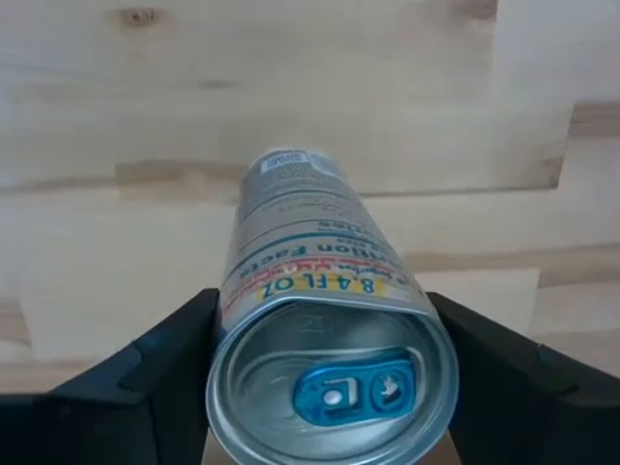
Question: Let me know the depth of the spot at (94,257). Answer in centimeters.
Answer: The spot at (94,257) sits about 21.1cm away.

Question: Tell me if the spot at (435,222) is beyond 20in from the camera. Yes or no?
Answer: No

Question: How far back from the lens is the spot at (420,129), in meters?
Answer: It's 0.203m away.

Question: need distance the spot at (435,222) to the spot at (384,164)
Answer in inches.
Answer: That's roughly 1.7in.

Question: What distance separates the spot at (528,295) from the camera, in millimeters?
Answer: 243mm, roughly.

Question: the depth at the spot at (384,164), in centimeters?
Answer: The camera is 20.8cm from the spot at (384,164).

